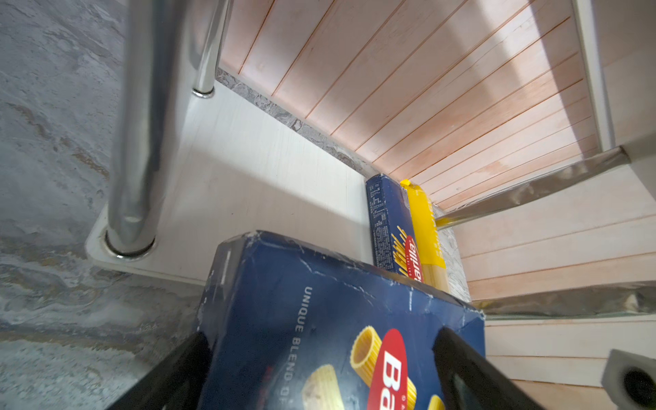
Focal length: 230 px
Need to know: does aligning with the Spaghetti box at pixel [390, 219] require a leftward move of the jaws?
nope
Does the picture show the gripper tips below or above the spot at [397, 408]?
above
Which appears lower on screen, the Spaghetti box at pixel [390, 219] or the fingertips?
the fingertips
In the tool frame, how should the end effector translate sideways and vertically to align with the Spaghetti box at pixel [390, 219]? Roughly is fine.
right 10 cm and down 7 cm
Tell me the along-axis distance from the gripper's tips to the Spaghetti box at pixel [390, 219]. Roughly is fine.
22 cm
